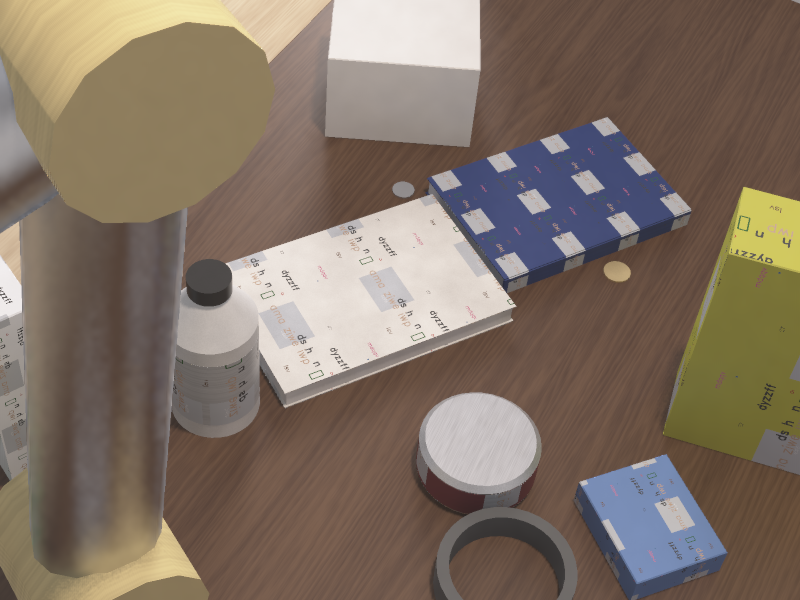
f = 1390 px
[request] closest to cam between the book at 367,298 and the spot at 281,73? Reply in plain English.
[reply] Of the book at 367,298 and the spot at 281,73, the lower depth value goes to the book at 367,298.
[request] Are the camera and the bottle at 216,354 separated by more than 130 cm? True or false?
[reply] False
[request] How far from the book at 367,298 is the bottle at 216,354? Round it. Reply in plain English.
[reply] A string stretched from the bottle at 216,354 to the book at 367,298 would measure 17 cm.
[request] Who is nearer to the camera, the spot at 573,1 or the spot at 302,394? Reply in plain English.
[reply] Weighing the spot at 573,1 against the spot at 302,394 for camera distance, the nearer is the spot at 302,394.
